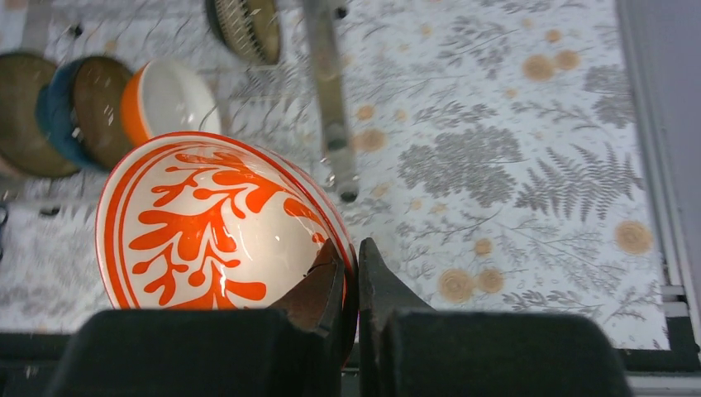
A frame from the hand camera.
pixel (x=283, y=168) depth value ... 4.8 in
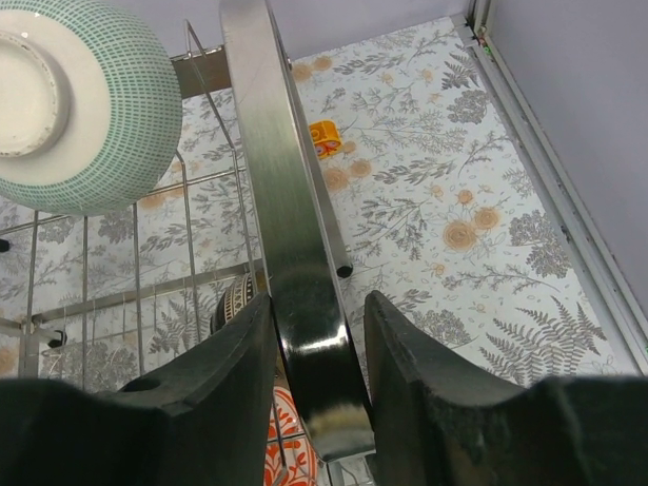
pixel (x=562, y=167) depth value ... 23.0 in
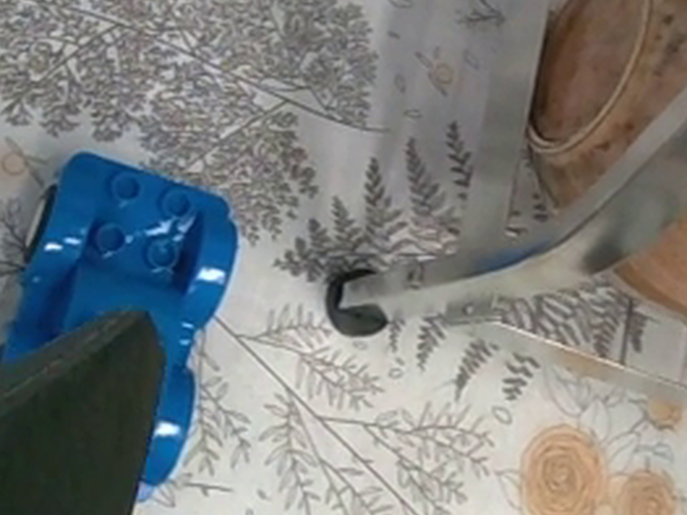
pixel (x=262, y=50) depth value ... 15.5 in
